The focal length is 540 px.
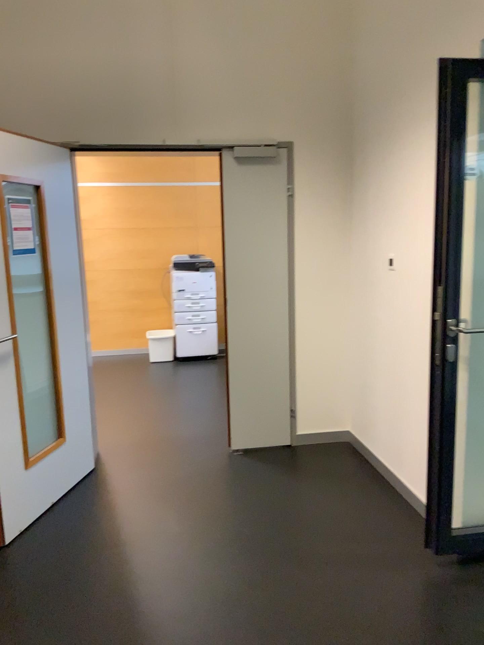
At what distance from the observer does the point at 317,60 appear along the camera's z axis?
3365mm

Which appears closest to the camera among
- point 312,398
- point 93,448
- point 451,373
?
point 451,373

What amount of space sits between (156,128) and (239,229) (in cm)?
79

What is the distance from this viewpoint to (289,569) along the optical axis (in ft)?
7.62

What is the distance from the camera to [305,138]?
343 cm

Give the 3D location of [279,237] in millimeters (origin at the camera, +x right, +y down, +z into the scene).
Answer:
(253, -512, 3494)

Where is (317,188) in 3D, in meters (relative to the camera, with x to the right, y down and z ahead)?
(0.50, -0.82, 3.49)

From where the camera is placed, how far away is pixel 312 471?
3.31 metres

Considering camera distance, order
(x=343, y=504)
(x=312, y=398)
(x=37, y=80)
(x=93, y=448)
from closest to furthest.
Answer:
(x=343, y=504) → (x=37, y=80) → (x=93, y=448) → (x=312, y=398)

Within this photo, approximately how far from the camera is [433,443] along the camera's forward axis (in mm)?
2213

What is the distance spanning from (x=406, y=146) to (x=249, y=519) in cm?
208

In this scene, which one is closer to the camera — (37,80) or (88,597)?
(88,597)

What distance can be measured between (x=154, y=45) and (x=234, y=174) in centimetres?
89

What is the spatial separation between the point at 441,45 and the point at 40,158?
2027mm

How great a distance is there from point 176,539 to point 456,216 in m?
1.92

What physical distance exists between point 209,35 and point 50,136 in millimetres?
1137

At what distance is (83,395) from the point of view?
322 cm

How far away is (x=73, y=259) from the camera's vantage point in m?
3.12

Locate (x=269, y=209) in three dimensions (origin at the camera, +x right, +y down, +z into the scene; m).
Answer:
(0.19, -0.69, 3.45)

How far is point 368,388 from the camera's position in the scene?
348cm

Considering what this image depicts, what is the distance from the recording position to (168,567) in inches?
93.1

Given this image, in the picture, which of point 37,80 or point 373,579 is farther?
point 37,80

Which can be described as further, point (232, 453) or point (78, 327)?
point (232, 453)
